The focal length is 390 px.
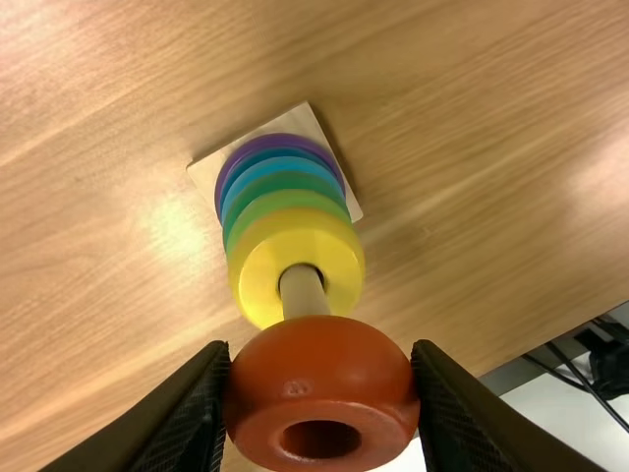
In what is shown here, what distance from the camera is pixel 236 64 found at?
0.754 ft

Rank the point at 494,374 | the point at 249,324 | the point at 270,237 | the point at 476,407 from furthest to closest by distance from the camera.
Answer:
the point at 494,374 → the point at 249,324 → the point at 270,237 → the point at 476,407

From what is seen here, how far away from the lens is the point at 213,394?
66mm

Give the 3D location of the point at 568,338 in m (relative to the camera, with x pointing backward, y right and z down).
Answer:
(-0.376, 0.248, 0.103)

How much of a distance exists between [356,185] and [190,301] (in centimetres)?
14.7

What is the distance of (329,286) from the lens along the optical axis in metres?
0.14

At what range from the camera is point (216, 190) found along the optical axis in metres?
0.22

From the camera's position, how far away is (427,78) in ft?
0.82

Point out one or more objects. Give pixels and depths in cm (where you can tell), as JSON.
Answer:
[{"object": "peg", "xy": [304, 294], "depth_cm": 11.6}, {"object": "orange ring", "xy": [264, 380]}, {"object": "yellow ring", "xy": [260, 270]}]

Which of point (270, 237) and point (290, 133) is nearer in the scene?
point (270, 237)

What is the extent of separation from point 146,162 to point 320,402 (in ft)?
0.70

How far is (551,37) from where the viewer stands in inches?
10.04

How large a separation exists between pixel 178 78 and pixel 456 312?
0.27 m

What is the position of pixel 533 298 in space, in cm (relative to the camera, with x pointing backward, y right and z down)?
(-33.4, 18.8, 5.6)

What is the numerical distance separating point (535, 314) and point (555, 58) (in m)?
0.21

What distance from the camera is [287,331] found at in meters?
0.09

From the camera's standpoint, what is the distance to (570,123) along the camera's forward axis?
0.918 ft

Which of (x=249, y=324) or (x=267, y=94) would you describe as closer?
(x=267, y=94)
